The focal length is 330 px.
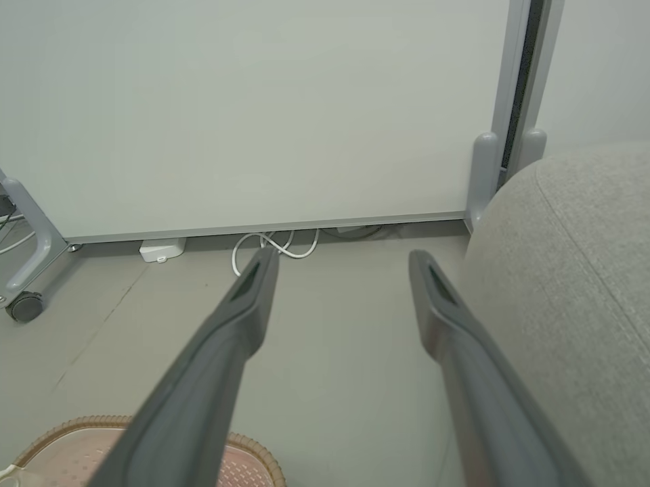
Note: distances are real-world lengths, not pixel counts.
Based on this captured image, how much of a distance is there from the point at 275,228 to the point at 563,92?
57.7 cm

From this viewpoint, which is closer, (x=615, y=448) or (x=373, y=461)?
(x=615, y=448)

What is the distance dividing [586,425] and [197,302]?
2.160 ft

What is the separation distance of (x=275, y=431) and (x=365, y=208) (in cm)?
42.0

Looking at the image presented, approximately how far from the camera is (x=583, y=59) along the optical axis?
1.504 feet

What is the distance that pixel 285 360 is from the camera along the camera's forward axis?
55.4 centimetres

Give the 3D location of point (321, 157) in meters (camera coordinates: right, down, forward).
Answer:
(-0.006, -0.158, 0.608)

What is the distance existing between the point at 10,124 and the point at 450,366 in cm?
85.9

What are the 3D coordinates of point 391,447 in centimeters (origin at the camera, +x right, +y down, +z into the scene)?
(8.6, 26.8, 42.8)

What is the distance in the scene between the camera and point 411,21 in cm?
45.7

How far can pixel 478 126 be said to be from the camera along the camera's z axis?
54.3cm

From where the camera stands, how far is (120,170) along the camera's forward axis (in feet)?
2.19

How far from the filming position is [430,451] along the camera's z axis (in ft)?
1.36

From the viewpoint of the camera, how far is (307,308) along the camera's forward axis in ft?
2.07

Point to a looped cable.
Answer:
[284, 250]

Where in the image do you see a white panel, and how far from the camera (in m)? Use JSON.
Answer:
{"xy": [221, 116], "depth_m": 0.576}

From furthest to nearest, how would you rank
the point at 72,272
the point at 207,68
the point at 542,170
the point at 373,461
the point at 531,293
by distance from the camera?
the point at 72,272, the point at 207,68, the point at 373,461, the point at 542,170, the point at 531,293

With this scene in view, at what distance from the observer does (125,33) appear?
19.89 inches

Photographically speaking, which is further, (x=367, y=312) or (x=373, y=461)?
(x=367, y=312)
